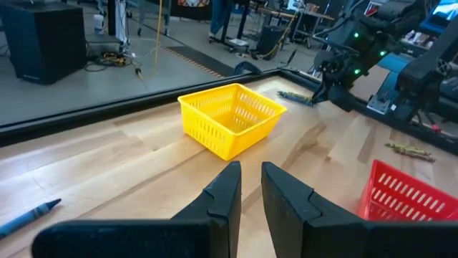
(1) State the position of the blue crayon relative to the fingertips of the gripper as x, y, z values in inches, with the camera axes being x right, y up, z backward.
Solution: (-7.2, -2.1, -3.6)
